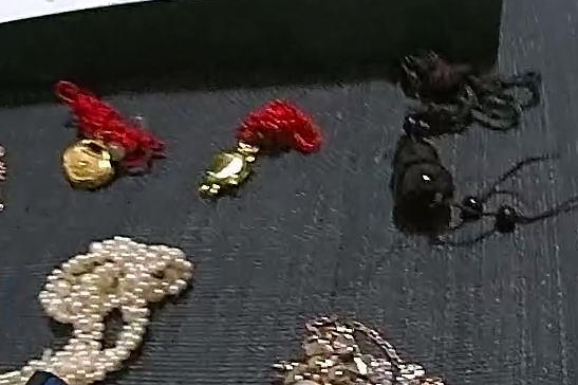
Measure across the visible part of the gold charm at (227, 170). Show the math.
Actual size: about 2.3 cm
Opposite edges: (203, 195), (253, 145)
Size in pixels = sqrt((253 - 203)^2 + (195 - 145)^2) = 71 px
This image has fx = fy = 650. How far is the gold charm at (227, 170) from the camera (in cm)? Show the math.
Distance from the camera = focal length * actual size / size in pixels = 650 * 2.3 / 71 = 21.1 cm
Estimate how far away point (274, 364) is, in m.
0.163
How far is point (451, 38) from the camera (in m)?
0.222
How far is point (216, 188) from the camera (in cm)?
20.2
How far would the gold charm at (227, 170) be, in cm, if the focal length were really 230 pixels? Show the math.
Distance from the camera = focal length * actual size / size in pixels = 230 * 2.3 / 71 = 7.5 cm
